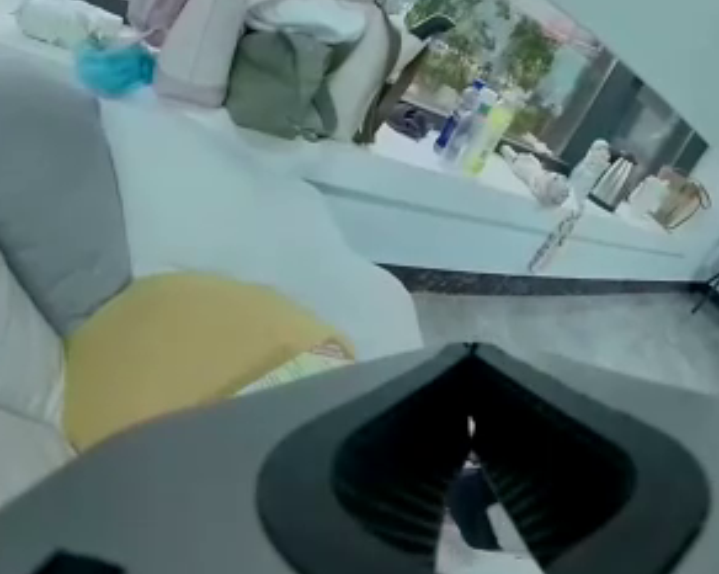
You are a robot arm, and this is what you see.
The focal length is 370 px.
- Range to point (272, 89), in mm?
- 529 mm
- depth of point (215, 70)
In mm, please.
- 516 mm
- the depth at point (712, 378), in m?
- 1.375 m
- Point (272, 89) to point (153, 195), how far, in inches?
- 9.1 in
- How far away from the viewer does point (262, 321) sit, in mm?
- 532 mm
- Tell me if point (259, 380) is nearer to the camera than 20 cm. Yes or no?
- No
